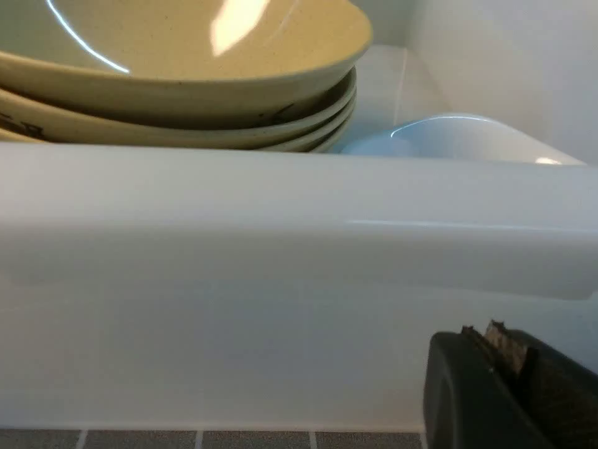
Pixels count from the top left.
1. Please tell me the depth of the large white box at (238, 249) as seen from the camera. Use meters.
0.125 meters
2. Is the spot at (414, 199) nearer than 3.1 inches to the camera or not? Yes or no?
No
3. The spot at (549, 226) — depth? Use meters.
0.132 meters
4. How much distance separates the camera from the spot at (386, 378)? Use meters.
0.205 meters
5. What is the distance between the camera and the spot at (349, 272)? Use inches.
5.3 inches
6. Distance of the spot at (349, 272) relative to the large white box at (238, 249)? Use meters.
0.027 meters
